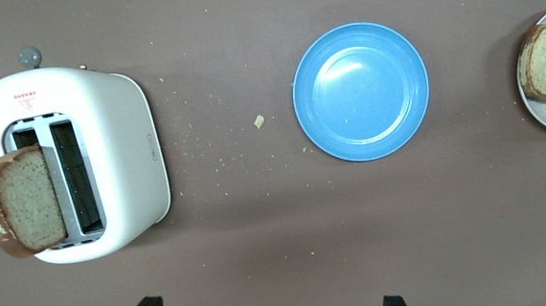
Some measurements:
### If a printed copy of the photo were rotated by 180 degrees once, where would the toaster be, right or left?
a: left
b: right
b

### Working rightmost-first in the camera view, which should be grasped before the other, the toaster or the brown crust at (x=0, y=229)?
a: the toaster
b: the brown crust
a

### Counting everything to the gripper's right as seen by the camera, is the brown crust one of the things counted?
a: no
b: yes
a

